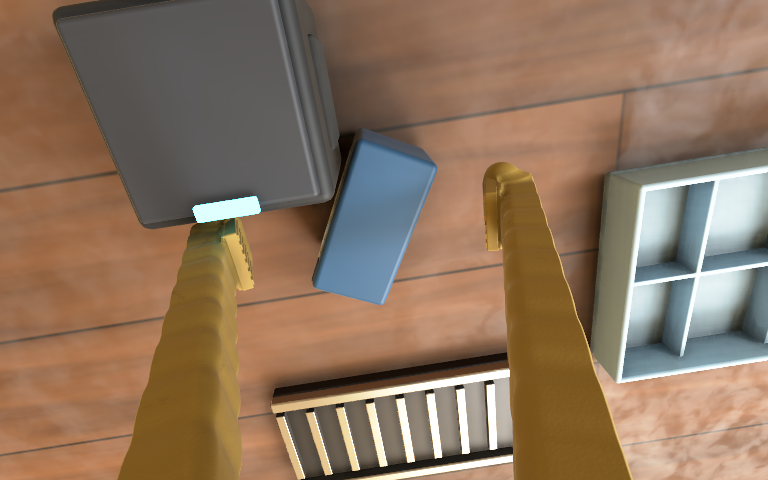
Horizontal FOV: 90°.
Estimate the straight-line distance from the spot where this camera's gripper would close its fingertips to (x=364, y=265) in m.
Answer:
0.03

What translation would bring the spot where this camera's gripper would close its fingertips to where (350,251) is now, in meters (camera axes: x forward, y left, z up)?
(0.004, 0.009, -0.022)

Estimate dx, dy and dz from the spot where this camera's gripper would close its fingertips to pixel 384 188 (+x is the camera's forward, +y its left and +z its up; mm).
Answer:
(-11, -12, 15)

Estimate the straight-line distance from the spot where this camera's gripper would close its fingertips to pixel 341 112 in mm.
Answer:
79

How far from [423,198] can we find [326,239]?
0.06 metres

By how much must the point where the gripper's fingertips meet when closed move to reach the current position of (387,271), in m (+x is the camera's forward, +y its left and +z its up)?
(0.010, -0.014, -0.035)

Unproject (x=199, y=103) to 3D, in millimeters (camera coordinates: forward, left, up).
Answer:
(165, 79, 58)

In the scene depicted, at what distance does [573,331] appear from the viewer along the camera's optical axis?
0.09 m

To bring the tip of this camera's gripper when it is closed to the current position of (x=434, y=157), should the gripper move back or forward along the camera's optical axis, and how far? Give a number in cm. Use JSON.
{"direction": "forward", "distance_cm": 4.3}

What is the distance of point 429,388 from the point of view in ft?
1.09

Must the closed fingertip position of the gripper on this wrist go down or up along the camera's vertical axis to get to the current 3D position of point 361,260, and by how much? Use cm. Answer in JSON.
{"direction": "down", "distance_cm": 2.7}

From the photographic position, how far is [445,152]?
275 mm

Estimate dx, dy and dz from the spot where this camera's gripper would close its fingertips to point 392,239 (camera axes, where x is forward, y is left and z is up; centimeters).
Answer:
(0.2, -1.7, -1.4)

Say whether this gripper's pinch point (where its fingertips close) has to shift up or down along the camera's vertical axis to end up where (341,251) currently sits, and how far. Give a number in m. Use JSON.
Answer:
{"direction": "down", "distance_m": 0.022}

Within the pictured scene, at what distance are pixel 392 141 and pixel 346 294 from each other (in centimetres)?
10.2

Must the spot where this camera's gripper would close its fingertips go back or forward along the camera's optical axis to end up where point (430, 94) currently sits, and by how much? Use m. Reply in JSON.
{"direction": "forward", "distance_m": 0.026}

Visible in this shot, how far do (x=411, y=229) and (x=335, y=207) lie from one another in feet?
0.16

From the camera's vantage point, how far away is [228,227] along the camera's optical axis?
0.20 metres

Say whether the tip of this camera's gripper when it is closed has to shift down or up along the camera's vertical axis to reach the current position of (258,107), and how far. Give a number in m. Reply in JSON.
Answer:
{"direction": "up", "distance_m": 0.043}

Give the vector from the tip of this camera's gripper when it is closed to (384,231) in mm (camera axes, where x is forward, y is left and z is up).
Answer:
(0, -12, -9)
